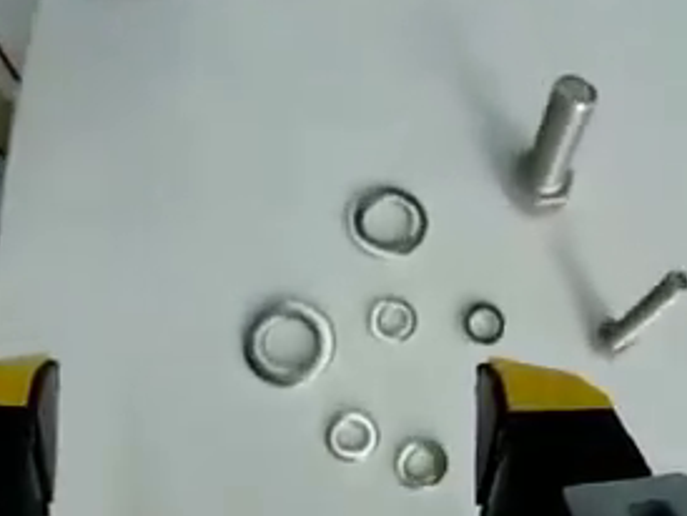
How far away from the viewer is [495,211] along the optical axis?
238 mm

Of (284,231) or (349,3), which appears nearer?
(284,231)

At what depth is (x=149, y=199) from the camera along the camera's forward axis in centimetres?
24.5

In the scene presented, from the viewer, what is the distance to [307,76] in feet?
0.925

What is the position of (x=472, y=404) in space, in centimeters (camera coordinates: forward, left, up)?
(19.9, -5.1, -5.8)

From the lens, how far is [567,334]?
20.9 cm

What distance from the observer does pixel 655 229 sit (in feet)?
0.753

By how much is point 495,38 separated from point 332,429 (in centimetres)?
23.7

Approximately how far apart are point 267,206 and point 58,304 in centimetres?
10.7

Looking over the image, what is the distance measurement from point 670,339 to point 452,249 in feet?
0.369

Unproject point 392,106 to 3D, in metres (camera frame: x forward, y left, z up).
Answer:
(0.270, -0.027, 0.078)

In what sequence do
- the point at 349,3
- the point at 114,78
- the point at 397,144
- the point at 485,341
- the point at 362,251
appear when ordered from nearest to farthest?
the point at 485,341
the point at 362,251
the point at 397,144
the point at 114,78
the point at 349,3

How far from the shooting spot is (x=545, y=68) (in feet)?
0.920

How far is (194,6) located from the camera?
0.318 metres

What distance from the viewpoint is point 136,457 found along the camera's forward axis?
18.8cm

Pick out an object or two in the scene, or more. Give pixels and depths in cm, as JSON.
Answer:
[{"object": "washers", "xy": [287, 341], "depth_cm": 21.2}]

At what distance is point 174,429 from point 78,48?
0.260 meters

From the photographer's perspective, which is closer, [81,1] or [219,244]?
[219,244]
